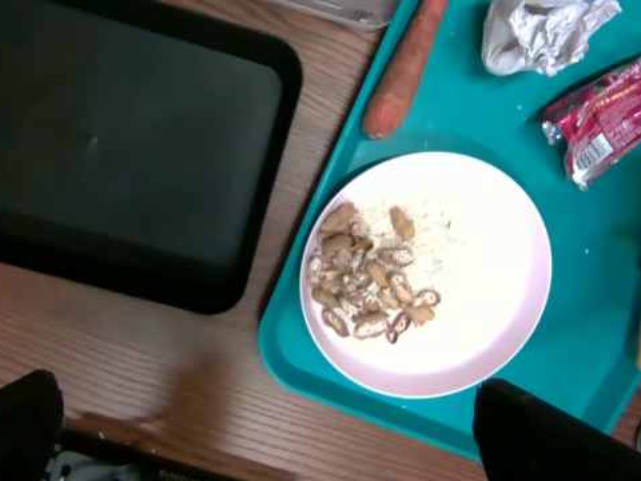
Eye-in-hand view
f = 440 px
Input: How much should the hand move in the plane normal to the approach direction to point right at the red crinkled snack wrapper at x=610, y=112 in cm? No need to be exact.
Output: You'd go 23 cm right and 2 cm up.
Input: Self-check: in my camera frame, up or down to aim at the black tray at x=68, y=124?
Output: Up, toward the black tray at x=68, y=124.
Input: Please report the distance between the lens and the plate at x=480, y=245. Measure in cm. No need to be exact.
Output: 33 cm.
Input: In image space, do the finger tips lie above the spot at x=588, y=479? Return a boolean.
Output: True.
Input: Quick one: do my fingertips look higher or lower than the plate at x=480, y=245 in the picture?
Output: The fingertips are lower in the picture.
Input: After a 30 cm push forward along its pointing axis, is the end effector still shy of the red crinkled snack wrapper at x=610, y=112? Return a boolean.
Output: False
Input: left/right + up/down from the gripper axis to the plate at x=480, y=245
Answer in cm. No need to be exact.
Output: Move 16 cm right and 7 cm down.
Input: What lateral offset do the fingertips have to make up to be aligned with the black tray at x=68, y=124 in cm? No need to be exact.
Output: 14 cm left, approximately.
